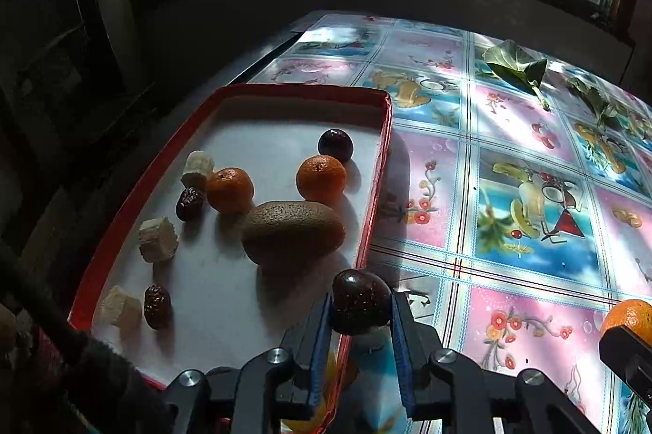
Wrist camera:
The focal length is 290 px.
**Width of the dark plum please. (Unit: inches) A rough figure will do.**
1 inch

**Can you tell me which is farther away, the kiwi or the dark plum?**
the kiwi

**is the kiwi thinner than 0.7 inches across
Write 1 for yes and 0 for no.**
0

